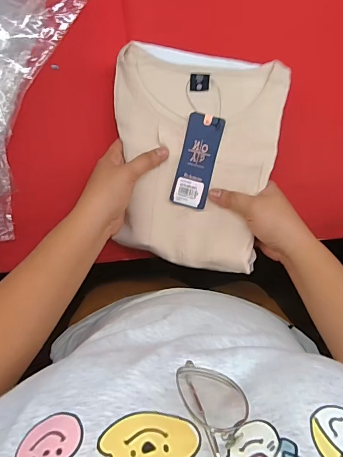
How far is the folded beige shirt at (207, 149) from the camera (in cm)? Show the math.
Opposite edges: (201, 54), (201, 269)
True size ≈ 27.9 cm
Size in the image = 269 − 54 = 215 px
Focal length ≈ 360 px
Depth = focal length × true size ÷ size in the image = 360 × 27.9 ÷ 215 = 46.7 cm
